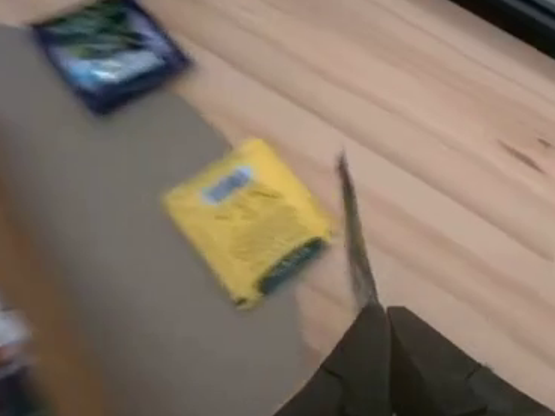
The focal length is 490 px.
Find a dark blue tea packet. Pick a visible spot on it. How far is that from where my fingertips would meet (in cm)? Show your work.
Where the fingertips would meet: pixel (388, 327), depth ≈ 10.9 cm
Dark blue tea packet: pixel (113, 55), depth ≈ 28.4 cm
Ahead = object depth − fingertip depth = 28.4 − 10.9 = 17.5 cm
Right of the fingertips ≈ -14.3 cm
Down from the fingertips ≈ -12.9 cm
Straight-line distance = √(ahead² + right² + down²) = √(17.5² + (-14.3)² + (-12.9)²) = 26.0 cm
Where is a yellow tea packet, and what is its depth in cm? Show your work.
Position in the image: (245, 210)
Edge pixels: (211, 165), (291, 273)
Span in the image = √((291 − 211)² + (273 − 165)²) = 134 px
True span ≈ 7.4 cm
Distance from the camera = focal length × true span ÷ span in the image = 490 × 7.4 ÷ 134 = 27.1 cm
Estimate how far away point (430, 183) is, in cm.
28.9
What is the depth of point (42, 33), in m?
0.285
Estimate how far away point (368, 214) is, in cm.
27.7
